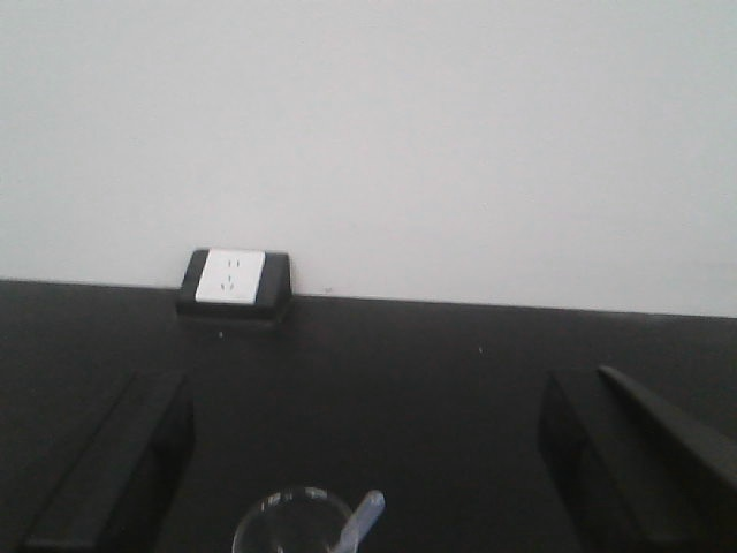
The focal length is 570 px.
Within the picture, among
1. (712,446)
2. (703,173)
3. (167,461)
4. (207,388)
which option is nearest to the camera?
(712,446)

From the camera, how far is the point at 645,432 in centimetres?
9.3

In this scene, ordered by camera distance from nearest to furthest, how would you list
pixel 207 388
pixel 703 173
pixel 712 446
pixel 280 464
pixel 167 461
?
pixel 712 446 → pixel 167 461 → pixel 280 464 → pixel 207 388 → pixel 703 173

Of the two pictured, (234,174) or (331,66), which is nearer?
(331,66)

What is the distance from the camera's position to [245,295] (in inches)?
31.65

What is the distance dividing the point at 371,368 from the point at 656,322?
0.406 meters

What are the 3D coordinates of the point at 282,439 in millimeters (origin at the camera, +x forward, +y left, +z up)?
(570, 85, -180)

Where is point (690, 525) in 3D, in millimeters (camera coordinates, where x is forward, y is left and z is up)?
(74, -42, -35)

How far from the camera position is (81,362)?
2.309 feet

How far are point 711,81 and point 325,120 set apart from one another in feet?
1.554

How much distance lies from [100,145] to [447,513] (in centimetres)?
67.7

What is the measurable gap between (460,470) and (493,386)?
0.466 ft

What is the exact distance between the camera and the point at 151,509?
9.4 centimetres

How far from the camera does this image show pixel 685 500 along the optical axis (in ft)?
0.259

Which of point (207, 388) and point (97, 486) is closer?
point (97, 486)

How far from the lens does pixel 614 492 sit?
0.083 m

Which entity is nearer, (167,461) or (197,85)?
(167,461)

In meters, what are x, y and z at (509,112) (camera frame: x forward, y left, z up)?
(0.730, -0.180, 0.188)

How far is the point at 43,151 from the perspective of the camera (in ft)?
2.746

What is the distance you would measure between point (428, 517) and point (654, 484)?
438 millimetres

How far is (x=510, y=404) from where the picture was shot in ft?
2.029

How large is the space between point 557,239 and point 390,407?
1.137 ft

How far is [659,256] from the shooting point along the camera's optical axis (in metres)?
0.778
